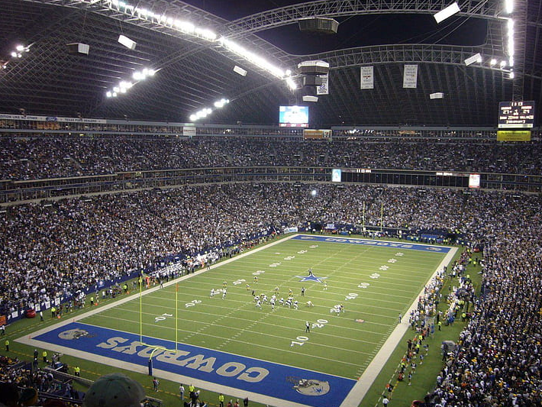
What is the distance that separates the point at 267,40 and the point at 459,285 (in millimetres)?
34719

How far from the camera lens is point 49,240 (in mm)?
40560

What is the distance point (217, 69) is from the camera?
58.3 meters

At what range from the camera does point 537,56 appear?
44740 millimetres

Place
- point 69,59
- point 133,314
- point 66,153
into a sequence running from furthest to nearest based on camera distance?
point 66,153
point 69,59
point 133,314

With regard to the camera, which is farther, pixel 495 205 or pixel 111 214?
pixel 495 205

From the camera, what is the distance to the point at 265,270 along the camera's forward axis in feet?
144

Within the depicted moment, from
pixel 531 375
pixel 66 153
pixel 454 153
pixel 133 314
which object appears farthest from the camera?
pixel 454 153

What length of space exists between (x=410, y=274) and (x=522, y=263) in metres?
9.69

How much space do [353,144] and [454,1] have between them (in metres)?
45.9

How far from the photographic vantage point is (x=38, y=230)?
136ft

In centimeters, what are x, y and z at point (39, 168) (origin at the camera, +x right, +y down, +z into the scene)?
(-2386, -360, 4851)

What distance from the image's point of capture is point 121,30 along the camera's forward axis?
41.5 metres

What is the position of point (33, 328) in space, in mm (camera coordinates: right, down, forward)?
(-15256, 8036, 29982)

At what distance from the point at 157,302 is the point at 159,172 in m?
30.7

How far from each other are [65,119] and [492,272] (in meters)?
48.8

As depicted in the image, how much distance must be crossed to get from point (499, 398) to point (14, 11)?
126ft

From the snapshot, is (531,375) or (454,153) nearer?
(531,375)

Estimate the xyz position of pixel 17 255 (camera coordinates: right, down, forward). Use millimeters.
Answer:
(-19720, 4041, 36445)

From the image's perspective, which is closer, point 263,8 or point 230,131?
point 263,8

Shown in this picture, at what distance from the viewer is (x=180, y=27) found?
38614mm

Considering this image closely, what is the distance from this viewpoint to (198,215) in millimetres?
57932

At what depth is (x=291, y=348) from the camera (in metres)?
27.0
